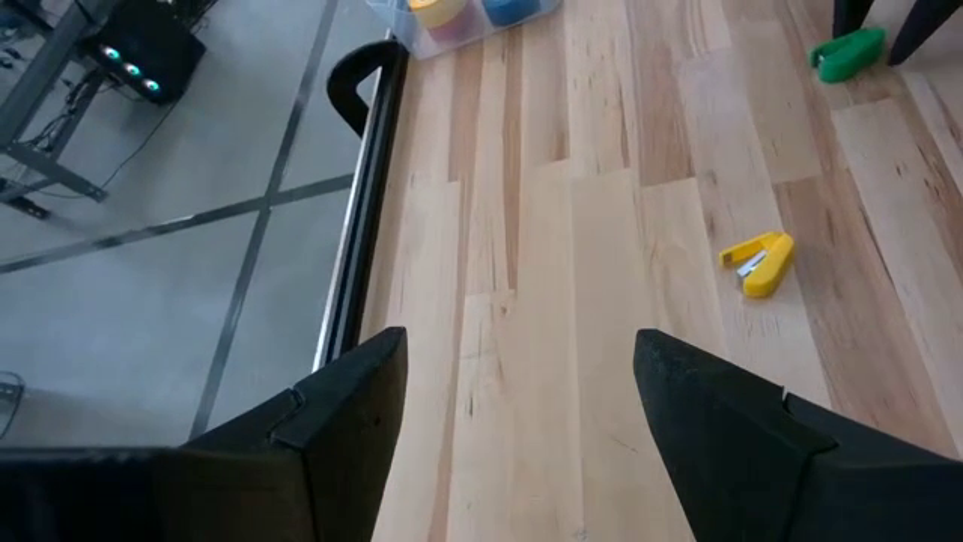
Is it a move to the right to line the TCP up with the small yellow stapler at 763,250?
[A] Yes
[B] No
[A]
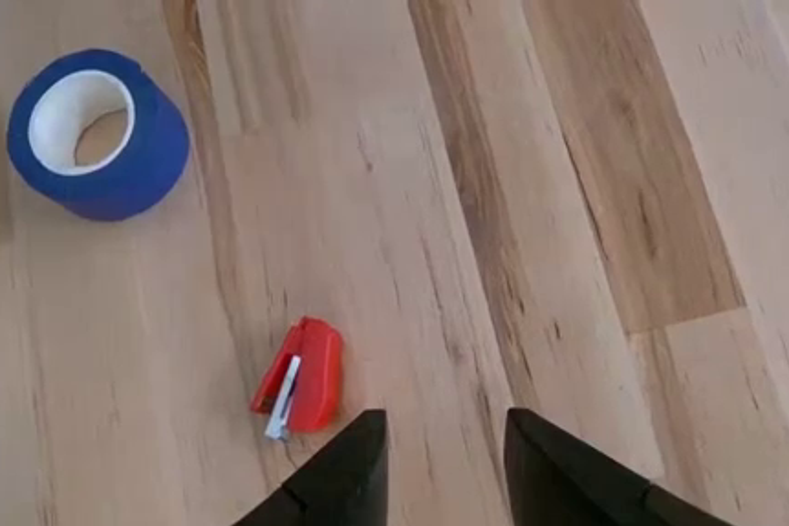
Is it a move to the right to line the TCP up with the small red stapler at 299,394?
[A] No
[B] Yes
[A]
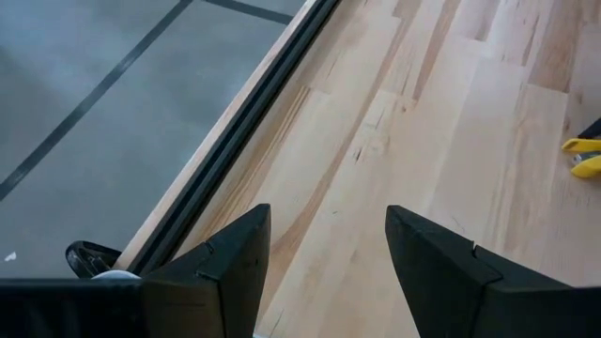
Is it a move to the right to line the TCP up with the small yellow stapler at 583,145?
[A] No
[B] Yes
[B]
